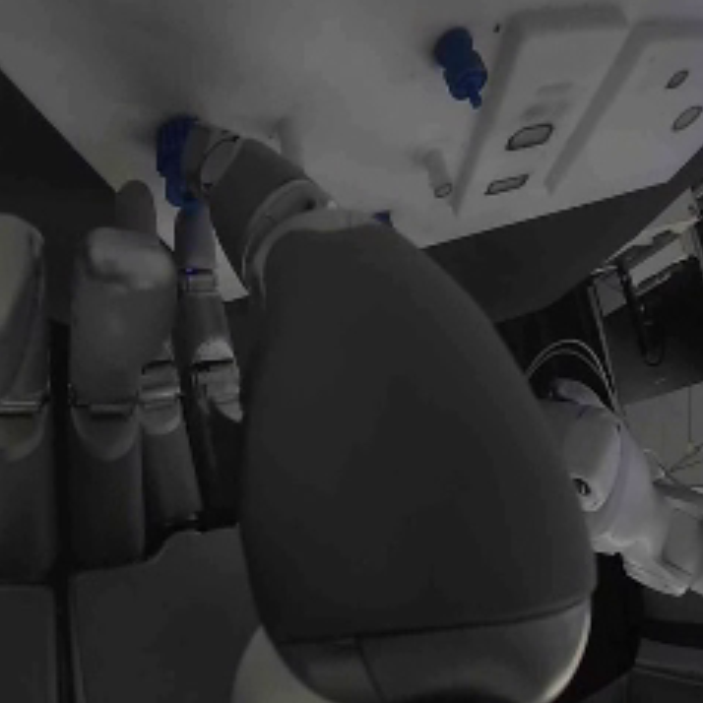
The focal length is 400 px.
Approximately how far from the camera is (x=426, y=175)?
19.6 centimetres

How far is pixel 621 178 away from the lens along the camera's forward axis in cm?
24.5

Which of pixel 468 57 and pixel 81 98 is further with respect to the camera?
pixel 468 57

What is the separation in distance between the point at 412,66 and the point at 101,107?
10.6 cm

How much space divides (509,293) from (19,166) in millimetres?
504

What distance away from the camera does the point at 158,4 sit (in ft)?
0.253

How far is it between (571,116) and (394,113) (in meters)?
0.088

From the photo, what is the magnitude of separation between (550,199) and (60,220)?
295 mm

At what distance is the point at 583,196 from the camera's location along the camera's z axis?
0.260 meters

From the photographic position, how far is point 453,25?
11.2cm

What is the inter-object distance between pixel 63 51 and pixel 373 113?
0.364 feet

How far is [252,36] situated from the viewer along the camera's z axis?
0.097m

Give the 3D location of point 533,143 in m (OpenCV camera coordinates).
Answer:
(0.091, -0.077, 0.173)

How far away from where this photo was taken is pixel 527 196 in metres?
0.238

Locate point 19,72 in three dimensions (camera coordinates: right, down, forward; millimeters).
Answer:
(-92, -63, 74)

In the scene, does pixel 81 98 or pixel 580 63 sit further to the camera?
pixel 580 63

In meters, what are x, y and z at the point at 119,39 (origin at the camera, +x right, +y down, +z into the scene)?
(-0.061, -0.068, 0.081)

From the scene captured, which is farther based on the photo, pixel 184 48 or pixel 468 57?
pixel 468 57

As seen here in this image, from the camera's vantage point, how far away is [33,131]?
9.6 centimetres

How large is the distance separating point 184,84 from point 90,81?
30mm

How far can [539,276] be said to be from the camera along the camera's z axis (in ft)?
1.506
